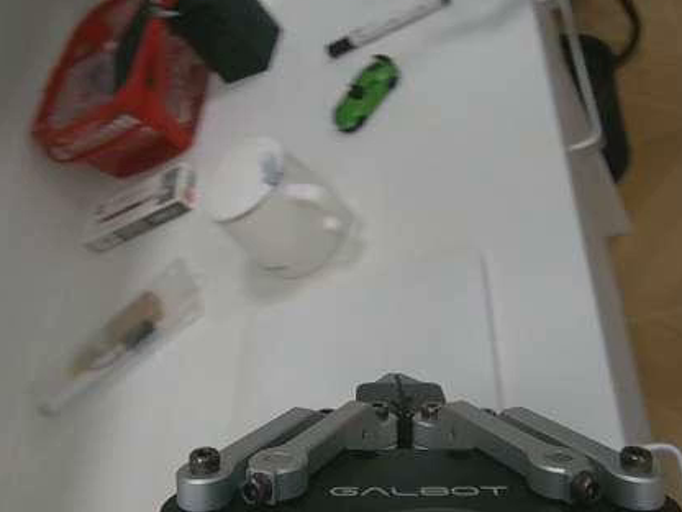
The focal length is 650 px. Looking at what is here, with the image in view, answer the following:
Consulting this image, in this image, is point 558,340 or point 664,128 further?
point 664,128

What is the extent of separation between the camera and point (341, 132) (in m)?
0.63

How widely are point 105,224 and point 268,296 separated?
282mm

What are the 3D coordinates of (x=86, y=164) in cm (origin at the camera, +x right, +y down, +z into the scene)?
(-32.5, -11.6, 83.3)

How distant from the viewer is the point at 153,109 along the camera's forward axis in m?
0.72

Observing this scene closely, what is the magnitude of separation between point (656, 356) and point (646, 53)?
28.72 inches

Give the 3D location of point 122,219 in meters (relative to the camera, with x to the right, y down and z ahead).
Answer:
(-0.245, -0.042, 0.733)

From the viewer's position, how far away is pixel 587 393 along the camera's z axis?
38.1 centimetres

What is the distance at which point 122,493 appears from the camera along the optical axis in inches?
21.67

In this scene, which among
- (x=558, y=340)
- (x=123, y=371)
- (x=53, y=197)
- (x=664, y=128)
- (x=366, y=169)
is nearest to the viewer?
(x=558, y=340)

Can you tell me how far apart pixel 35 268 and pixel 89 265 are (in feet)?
0.19

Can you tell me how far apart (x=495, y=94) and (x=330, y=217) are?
0.579ft

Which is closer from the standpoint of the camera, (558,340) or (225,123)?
(558,340)

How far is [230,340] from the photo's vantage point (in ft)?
1.86

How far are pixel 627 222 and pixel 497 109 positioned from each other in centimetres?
76.4

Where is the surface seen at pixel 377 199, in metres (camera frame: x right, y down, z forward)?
(0.032, -0.049, 0.559)

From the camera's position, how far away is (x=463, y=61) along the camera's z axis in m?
0.59

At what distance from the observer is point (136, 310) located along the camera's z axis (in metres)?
0.64

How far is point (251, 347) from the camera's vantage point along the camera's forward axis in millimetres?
536

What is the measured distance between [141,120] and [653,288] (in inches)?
35.68

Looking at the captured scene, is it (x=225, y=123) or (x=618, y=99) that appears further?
(x=618, y=99)

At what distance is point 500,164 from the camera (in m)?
0.50

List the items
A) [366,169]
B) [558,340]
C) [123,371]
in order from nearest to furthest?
1. [558,340]
2. [366,169]
3. [123,371]
